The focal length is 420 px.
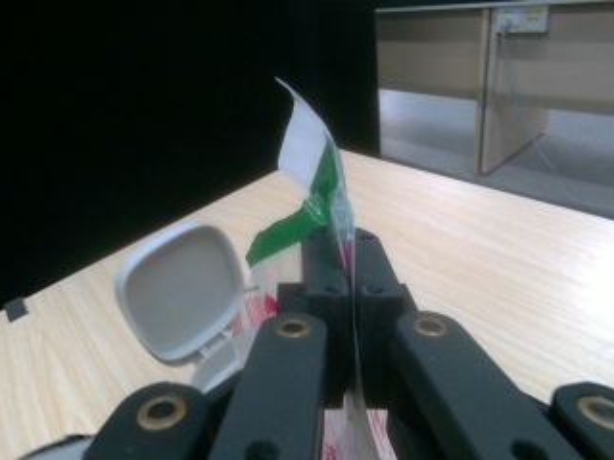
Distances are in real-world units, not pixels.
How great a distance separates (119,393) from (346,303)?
362mm

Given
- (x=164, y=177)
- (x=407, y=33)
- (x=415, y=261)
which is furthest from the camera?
(x=407, y=33)

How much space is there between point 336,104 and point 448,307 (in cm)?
107.6

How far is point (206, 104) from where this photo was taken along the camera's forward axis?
3.556 feet

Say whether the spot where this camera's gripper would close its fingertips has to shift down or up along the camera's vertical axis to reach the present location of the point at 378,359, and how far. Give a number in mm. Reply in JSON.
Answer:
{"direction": "down", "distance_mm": 17}

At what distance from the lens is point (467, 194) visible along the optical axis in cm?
55.4

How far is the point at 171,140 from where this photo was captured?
1.07 meters

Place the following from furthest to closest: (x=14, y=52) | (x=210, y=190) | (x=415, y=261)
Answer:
(x=210, y=190)
(x=14, y=52)
(x=415, y=261)

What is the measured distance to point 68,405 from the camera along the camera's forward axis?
0.37m

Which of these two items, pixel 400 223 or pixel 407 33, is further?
pixel 407 33

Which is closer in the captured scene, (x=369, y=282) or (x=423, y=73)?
(x=369, y=282)

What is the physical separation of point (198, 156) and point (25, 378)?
800mm

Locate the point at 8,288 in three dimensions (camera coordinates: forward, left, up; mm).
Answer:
(999, 732, -144)

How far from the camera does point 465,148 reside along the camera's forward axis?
6.770 ft

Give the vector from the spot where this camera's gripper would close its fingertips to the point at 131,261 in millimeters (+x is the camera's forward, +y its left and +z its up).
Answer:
(107, 99, -10)

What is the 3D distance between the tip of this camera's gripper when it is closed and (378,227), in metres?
0.42

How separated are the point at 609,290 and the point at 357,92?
1108 millimetres

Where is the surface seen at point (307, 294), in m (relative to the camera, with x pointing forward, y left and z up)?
(0.079, 0.000, -0.012)

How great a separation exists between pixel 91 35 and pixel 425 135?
1.76 m

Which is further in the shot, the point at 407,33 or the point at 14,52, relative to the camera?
the point at 407,33

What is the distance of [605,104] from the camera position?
1417mm

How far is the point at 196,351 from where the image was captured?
10.05 inches

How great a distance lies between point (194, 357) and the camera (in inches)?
10.09

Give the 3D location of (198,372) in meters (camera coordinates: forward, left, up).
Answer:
(0.243, 0.064, -0.084)

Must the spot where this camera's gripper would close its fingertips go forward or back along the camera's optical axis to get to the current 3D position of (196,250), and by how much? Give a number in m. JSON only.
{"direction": "forward", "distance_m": 0.132}

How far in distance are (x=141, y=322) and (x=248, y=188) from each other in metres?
0.45

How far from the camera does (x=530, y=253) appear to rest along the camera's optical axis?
438 millimetres
